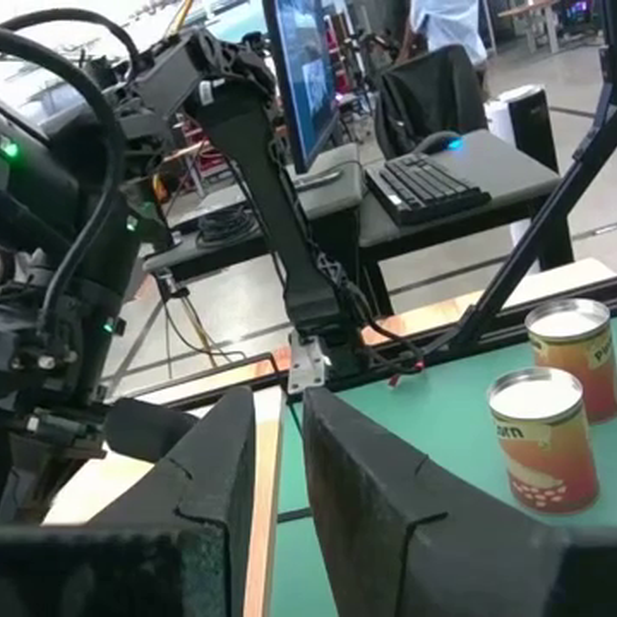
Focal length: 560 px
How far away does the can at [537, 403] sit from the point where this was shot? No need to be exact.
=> Maybe 42 centimeters.
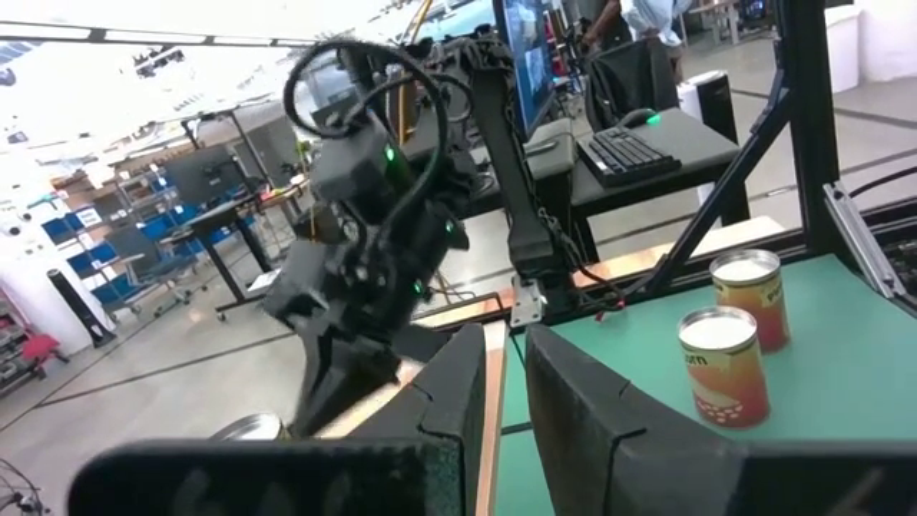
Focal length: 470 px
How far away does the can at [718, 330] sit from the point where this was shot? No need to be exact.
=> Maybe 43 centimeters.
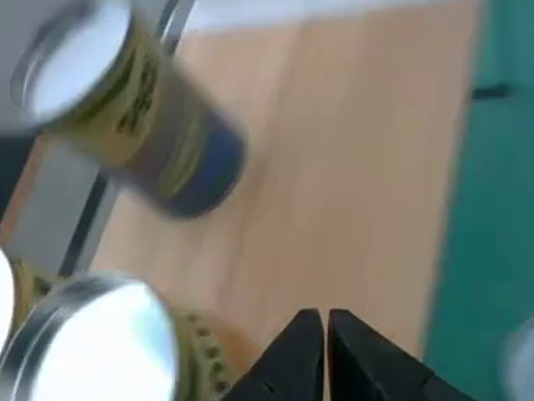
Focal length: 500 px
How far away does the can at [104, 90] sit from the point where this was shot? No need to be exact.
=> Maybe 19 centimeters.
